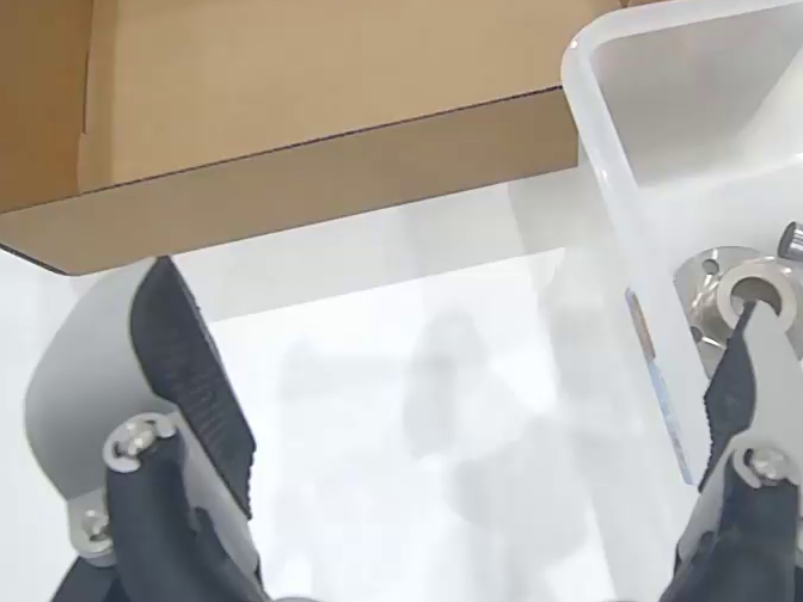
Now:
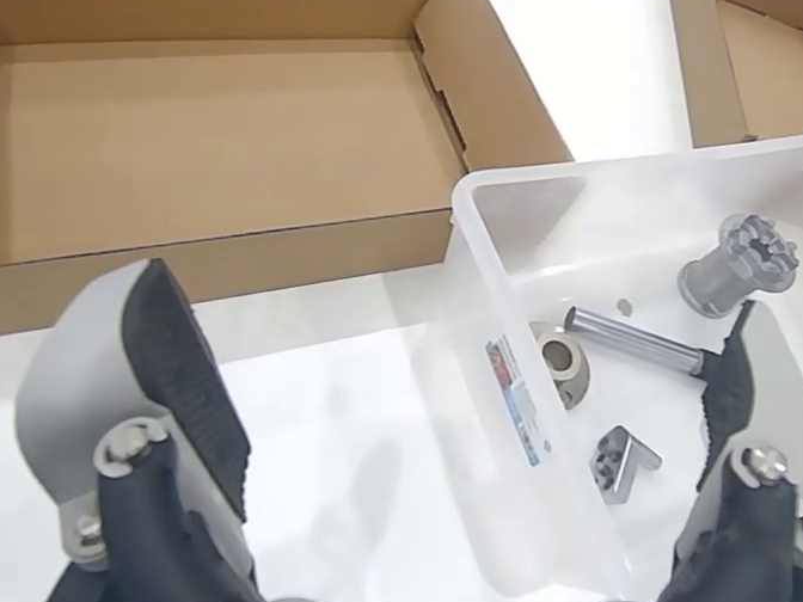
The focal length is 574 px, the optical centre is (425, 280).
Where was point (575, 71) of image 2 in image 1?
out of view
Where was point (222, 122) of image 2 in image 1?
[323, 8]
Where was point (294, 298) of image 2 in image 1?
[395, 218]
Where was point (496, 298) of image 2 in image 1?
[618, 220]
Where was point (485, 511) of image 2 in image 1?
[629, 511]
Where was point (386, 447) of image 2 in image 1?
[497, 412]
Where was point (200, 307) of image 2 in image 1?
[289, 233]
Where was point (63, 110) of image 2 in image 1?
[164, 21]
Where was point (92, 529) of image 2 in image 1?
on the gripper
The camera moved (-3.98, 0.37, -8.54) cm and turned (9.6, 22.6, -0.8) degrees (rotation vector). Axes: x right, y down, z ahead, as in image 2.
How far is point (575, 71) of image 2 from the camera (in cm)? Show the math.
Same point in image 1: out of view, so can't triangulate
Depth by eye ~ 48.7 cm
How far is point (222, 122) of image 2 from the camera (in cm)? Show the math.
Same point in image 1: (323, 8)
Lens distortion: small
With the camera's turn undone = (323, 8) rotated by (-9.6, -22.6, 0.8) degrees = (78, 83)
Parallax in x = 78 - 222 = -144 px
Pixels from centre = 78 - 425 = -347 px
Depth = (focal length * move right - pixels from centre * move ahead) / parallax = (574 * (-3.98) - (-347) * (-8.54)) / (-144) = (-2284.52 - 2963.38) / (-144) = -5247.9 / (-144) = 36.4 cm
